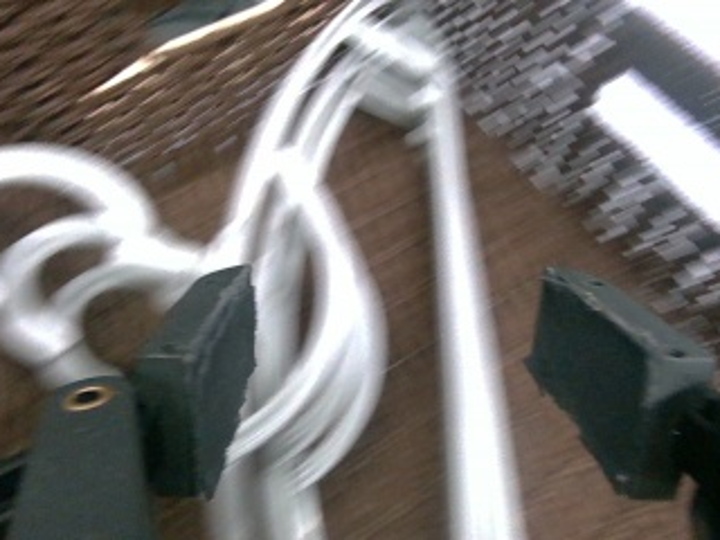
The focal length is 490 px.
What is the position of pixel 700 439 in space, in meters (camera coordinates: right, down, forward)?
(0.046, 0.023, 0.067)

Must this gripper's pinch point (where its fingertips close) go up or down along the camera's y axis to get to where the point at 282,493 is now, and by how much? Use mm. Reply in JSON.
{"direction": "down", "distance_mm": 88}

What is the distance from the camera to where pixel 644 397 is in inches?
2.76

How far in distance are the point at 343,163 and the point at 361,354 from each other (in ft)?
0.42

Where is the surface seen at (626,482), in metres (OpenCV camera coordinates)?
(0.040, 0.032, 0.074)

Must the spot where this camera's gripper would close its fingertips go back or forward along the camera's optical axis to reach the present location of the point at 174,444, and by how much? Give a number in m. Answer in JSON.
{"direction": "back", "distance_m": 0.045}

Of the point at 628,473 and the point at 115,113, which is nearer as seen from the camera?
the point at 628,473

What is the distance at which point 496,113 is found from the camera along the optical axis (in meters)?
0.29

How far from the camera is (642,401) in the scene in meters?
0.07

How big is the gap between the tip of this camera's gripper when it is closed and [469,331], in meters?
0.14

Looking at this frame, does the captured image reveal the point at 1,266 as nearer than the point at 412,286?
Yes

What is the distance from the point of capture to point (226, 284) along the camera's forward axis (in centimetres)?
9.0

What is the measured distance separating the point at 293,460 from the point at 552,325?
153 millimetres

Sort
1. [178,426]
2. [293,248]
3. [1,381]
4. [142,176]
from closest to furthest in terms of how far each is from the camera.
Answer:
[178,426] → [1,381] → [293,248] → [142,176]

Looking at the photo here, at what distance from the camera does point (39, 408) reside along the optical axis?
0.15 m

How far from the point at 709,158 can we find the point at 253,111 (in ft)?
0.79

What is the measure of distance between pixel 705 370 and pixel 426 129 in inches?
10.13

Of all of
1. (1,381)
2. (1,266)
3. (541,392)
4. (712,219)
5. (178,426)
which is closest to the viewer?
(178,426)

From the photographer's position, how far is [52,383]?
16.4 cm

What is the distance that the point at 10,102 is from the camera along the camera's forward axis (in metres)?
0.23

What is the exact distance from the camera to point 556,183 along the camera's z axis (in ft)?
0.91

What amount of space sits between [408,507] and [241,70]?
0.25 m

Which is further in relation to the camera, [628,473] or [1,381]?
[1,381]

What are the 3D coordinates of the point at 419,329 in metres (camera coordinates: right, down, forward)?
(0.031, 0.031, 0.254)

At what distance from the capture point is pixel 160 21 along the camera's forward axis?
0.24 metres

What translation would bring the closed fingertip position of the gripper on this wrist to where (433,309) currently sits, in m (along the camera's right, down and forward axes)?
(0.031, 0.013, 0.146)
